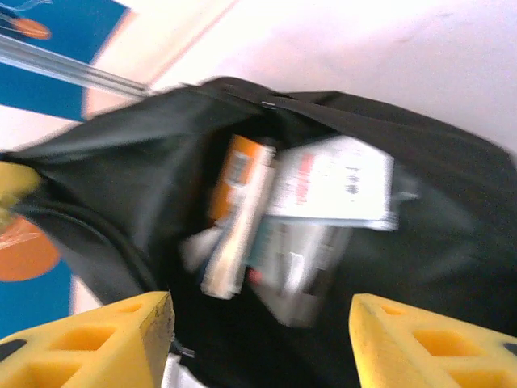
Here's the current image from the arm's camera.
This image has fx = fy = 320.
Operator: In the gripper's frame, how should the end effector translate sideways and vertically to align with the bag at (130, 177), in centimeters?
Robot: 11.2 cm to the left, then 3.7 cm down
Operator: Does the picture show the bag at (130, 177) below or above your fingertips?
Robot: above
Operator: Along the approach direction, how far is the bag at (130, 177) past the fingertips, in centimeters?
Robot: roughly 18.0 cm
